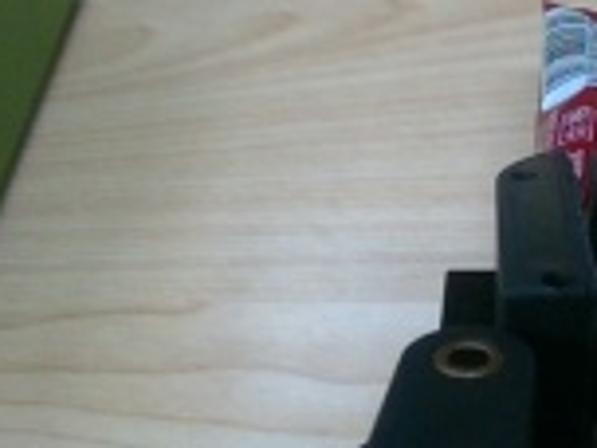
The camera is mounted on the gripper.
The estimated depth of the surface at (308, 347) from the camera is 0.200 meters.
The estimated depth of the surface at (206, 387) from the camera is 0.206 meters.
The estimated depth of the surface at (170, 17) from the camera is 0.284 meters.
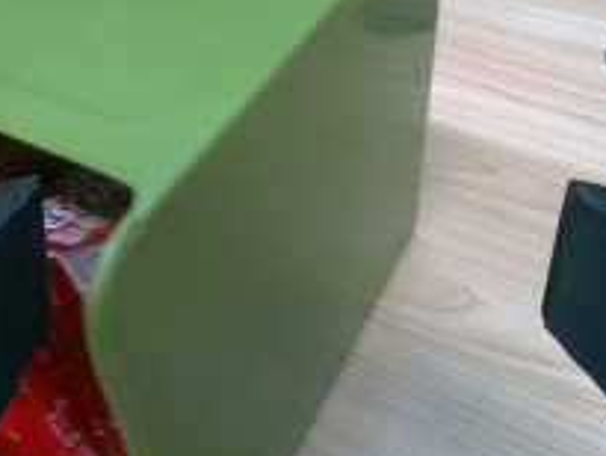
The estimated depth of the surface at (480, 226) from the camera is 0.247 meters.
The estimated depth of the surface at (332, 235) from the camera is 0.155 meters.
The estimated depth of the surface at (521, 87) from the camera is 0.301 meters.
